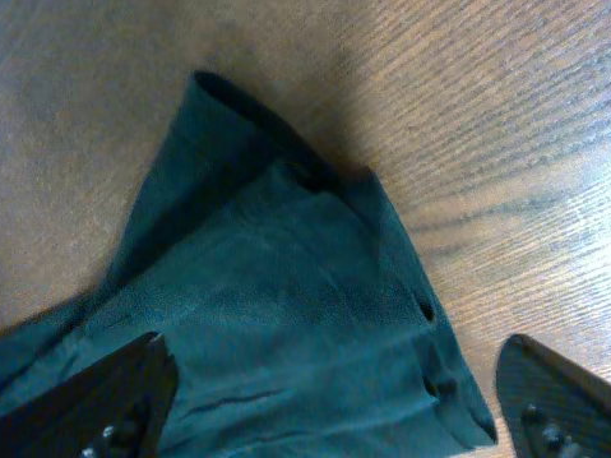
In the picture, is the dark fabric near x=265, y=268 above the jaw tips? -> Yes
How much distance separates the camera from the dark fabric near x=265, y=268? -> Approximately 163 millimetres
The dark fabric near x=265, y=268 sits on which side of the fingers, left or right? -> Left
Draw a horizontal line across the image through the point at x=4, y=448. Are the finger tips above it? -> Yes
